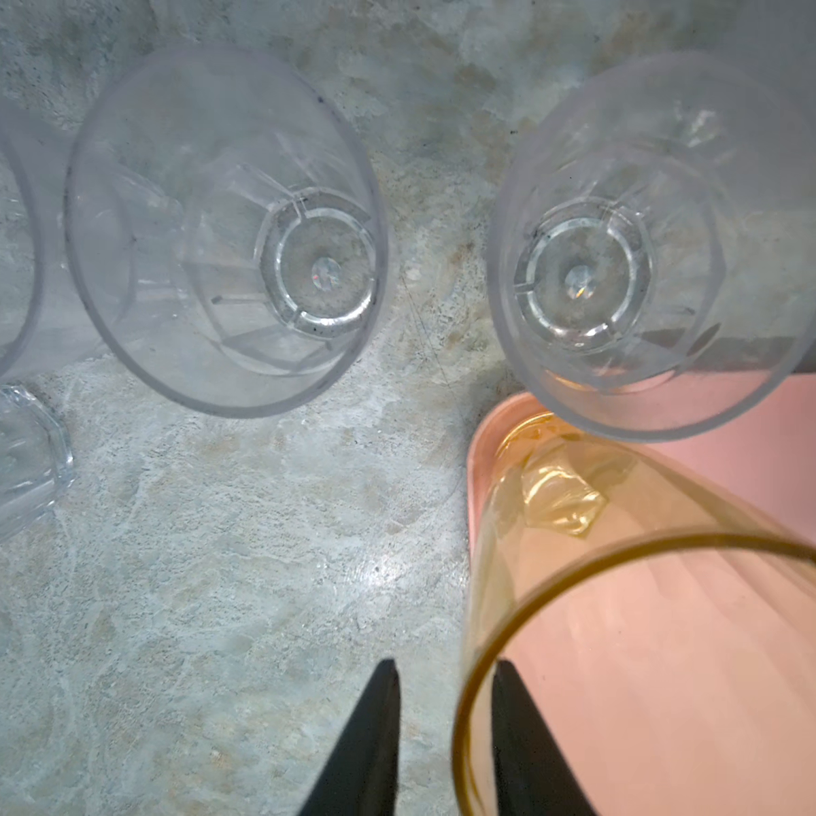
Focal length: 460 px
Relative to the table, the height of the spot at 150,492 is 0.0 cm.
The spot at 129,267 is 7.6 cm above the table.
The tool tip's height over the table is 12.7 cm.
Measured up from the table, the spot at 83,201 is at 8.6 cm.
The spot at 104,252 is 8.2 cm above the table.
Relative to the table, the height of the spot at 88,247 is 8.5 cm.
